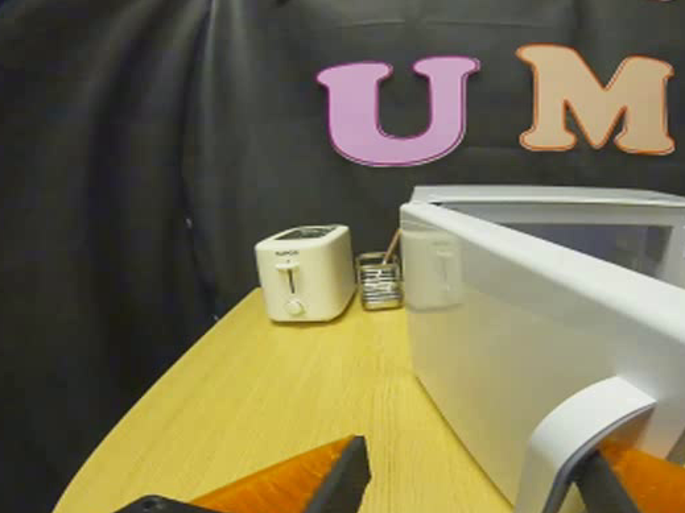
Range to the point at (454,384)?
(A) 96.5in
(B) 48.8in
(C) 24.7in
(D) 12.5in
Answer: D
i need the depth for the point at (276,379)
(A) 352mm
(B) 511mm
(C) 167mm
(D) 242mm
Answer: B
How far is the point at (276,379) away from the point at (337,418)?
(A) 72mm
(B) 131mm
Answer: B
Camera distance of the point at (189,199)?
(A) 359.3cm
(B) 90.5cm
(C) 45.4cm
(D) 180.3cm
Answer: B
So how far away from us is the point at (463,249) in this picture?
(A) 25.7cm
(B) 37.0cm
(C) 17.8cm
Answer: A
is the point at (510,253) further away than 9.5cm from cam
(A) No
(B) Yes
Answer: B
